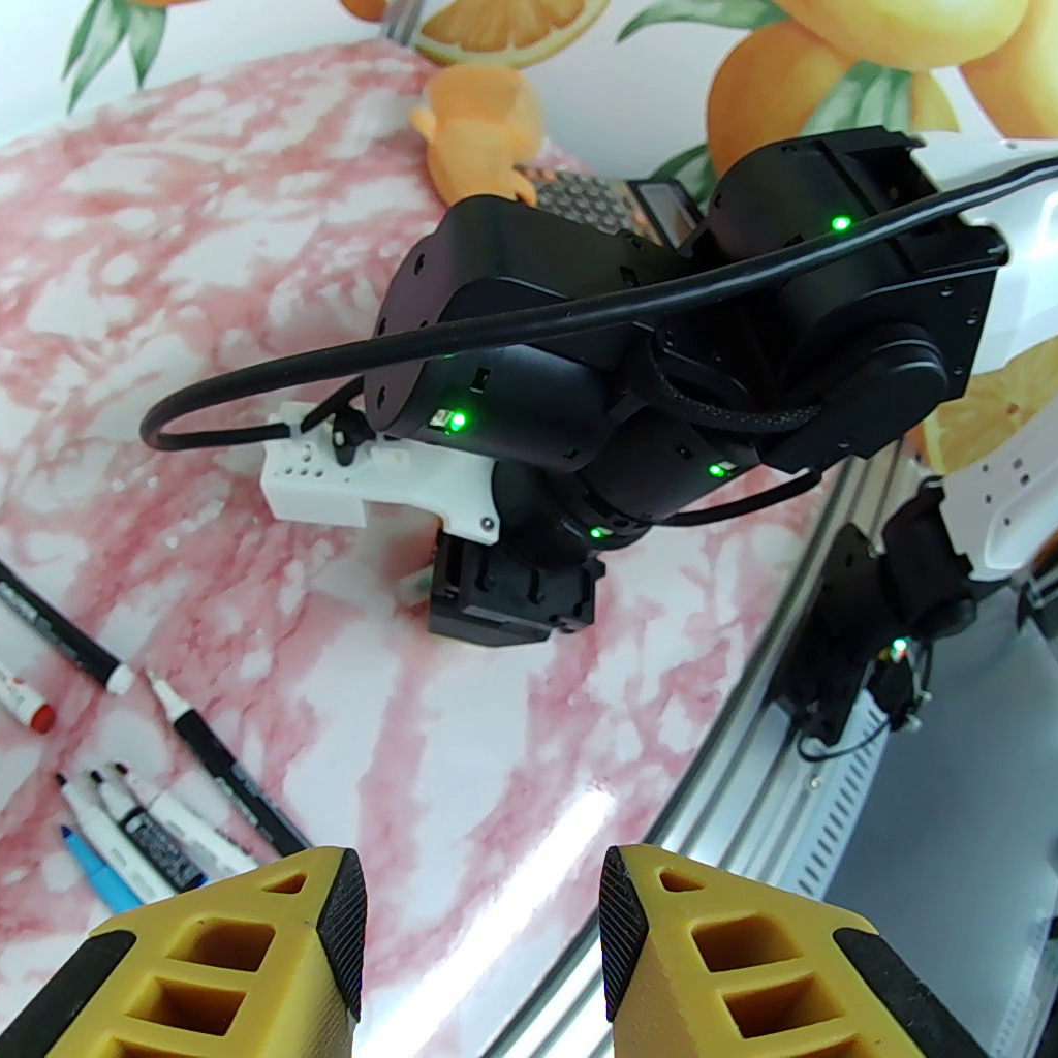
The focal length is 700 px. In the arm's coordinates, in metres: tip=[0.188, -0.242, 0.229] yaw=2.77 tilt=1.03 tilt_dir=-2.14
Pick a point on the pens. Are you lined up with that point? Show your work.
Pens: pixel (168, 838)
Spot straight below the gripper: (291, 877)
Error right in the image: about -0.055 m
Error up in the image: about 0.010 m
Image right, in the arm's axes = (cos(yaw), sin(yaw)) = (cos(2.77), sin(2.77)) = (-0.932, 0.363)
Image up, in the arm's axes = (-sin(yaw), cos(yaw)) = (-0.363, -0.932)
Move = error right * image right + error up * image up = -0.055 * (-0.932, 0.363) + 0.010 * (-0.363, -0.932) = (0.048, -0.029) m
Target = tip + move = (0.188, -0.242) + (0.048, -0.029) = (0.236, -0.271) m
Length of the move = sqrt(0.048^2 + (-0.029)^2) = 0.056 m
Lined up (within 0.02 m)? 0.056 >= 0.02, so no
